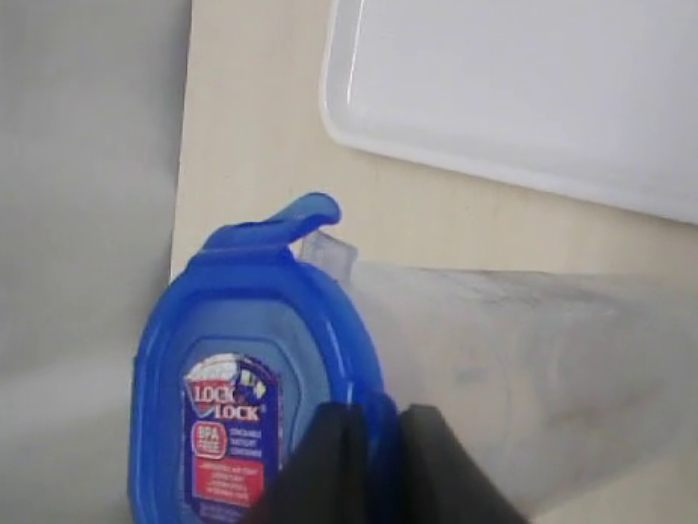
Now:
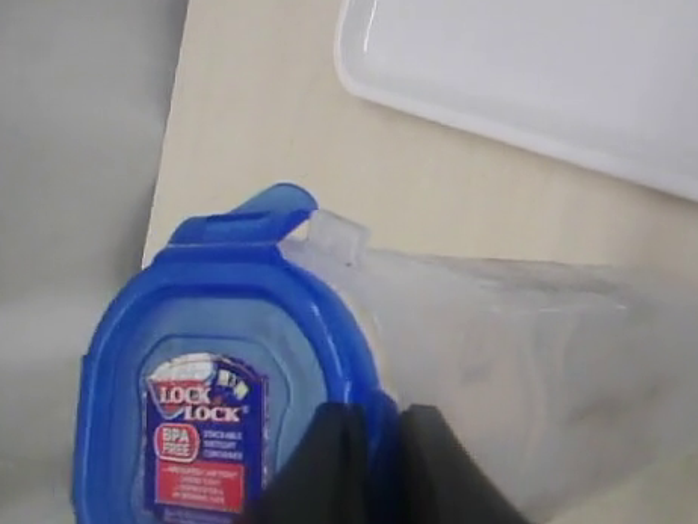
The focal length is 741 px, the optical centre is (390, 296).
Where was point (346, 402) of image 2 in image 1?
moved
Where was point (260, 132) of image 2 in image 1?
[262, 185]
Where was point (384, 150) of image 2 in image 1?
[374, 193]
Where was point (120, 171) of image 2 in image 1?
[137, 233]
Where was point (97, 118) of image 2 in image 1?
[112, 186]
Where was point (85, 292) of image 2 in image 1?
[114, 350]
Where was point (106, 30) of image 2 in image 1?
[114, 105]
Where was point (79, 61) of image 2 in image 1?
[91, 135]
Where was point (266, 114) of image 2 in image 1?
[265, 168]
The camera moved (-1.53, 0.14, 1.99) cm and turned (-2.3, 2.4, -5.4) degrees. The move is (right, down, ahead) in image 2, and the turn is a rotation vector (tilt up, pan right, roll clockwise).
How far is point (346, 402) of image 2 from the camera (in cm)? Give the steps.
Same point in image 1: it moved, so can't triangulate
Estimated depth ≈ 11.8 cm
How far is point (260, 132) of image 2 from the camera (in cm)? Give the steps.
Same point in image 1: (262, 185)
Lens distortion: small
With the camera's turn undone = (262, 185) rotated by (2.3, -2.4, 5.4) degrees = (241, 140)
Parallax in x = 241 − 260 = -19 px
Pixels from centre = 241 − 390 = -149 px
Depth = (focal length × move right − pixels from centre × move ahead) ÷ parallax = (741 × (-1.53) − (-149) × 1.99) ÷ (-19) = (-1133.73 − (-296.51)) ÷ (-19) = -837.22 ÷ (-19) = 44.1 cm
